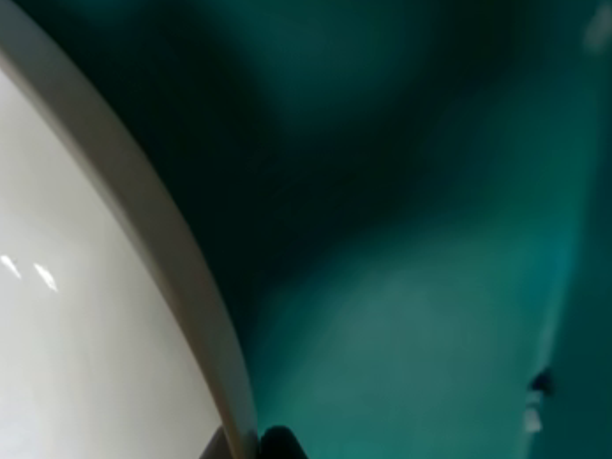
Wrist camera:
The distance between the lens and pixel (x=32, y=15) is 0.104 m.
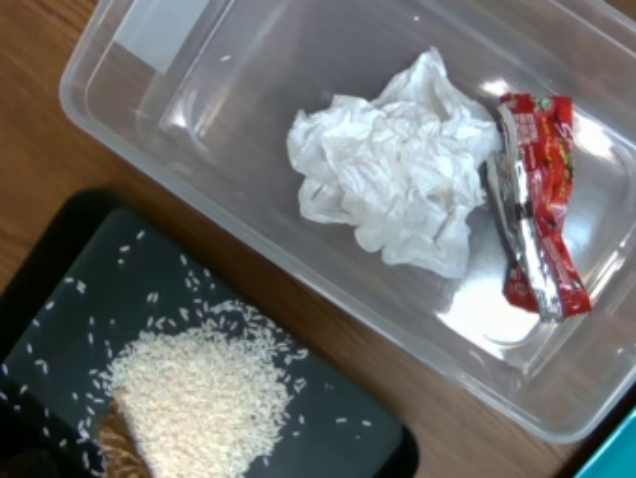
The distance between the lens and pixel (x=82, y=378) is 0.424 m.
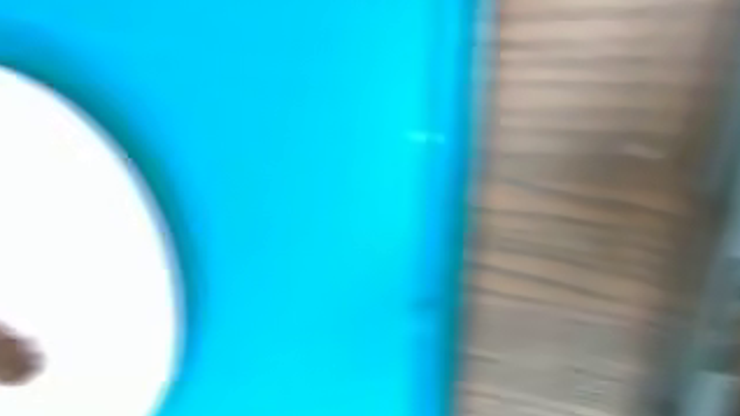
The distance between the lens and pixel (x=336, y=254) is 0.311 m.
